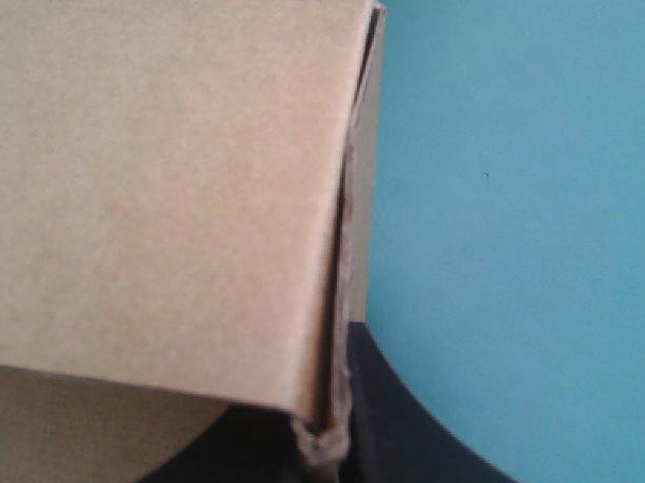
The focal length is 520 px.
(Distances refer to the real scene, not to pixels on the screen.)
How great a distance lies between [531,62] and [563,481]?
262 mm

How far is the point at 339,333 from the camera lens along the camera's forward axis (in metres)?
0.092

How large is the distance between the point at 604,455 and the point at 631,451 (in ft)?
0.050

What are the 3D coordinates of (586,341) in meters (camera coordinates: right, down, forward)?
(0.153, 0.058, 0.312)

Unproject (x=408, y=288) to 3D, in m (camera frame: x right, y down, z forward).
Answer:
(0.054, 0.029, 0.331)

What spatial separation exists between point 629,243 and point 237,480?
1.071ft

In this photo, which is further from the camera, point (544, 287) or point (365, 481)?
point (544, 287)

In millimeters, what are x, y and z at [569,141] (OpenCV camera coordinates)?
(160, -65, 342)

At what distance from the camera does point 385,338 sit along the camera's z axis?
325 mm

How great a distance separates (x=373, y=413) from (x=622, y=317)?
11.23 inches

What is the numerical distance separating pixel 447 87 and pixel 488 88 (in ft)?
0.088

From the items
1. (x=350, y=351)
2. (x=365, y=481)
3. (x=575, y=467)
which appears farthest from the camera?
(x=575, y=467)

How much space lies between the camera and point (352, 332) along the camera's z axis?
0.362 feet

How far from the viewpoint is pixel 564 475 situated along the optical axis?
29.7 centimetres

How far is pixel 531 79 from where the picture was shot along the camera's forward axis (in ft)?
1.165

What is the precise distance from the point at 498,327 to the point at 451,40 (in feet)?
0.660

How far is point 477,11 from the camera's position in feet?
1.223

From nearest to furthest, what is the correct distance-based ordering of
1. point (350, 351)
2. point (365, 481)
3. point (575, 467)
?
point (365, 481) < point (350, 351) < point (575, 467)

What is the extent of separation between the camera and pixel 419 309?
32.7 cm

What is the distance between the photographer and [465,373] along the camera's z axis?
0.315 m

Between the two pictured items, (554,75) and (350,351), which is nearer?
(350,351)

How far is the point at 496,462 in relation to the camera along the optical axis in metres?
0.302
